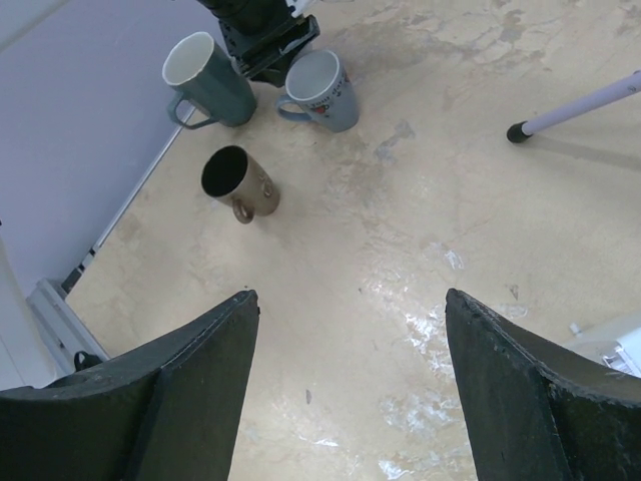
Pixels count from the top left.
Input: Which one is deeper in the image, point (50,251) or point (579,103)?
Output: It's point (50,251).
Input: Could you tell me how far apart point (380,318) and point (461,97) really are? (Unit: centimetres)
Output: I'd say 27.2 cm.
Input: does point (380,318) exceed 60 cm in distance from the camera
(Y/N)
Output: N
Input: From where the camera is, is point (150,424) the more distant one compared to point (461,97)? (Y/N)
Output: N
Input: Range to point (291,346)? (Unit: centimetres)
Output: Its depth is about 49.0 cm.
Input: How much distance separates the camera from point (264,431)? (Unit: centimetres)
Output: The camera is 47.1 cm from point (264,431).
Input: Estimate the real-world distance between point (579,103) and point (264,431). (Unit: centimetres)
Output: About 44.0 cm.
